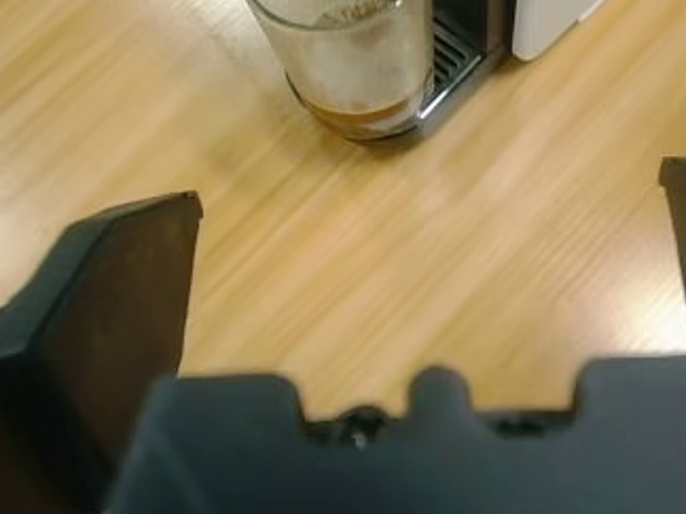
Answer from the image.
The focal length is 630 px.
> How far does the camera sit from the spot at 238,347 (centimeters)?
30 centimetres.
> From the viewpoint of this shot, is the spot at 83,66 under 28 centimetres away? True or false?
False.
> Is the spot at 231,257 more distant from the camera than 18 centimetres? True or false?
True.
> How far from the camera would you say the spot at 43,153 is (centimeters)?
35 centimetres.
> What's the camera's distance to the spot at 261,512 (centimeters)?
5 centimetres.
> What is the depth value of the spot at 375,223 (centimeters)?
31 centimetres.
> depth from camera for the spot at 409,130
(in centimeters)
30 centimetres.
